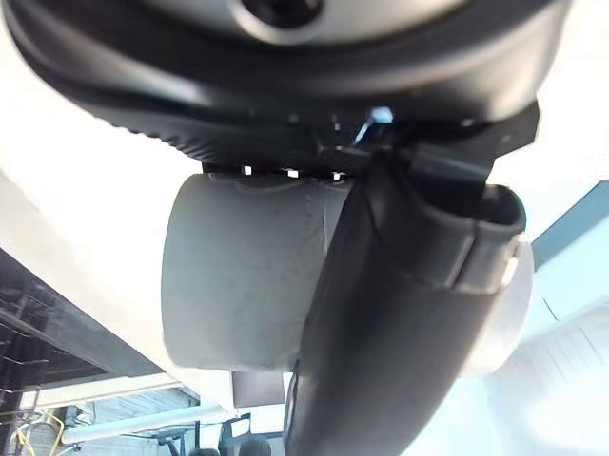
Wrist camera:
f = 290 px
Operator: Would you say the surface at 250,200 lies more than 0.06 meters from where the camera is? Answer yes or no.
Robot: yes
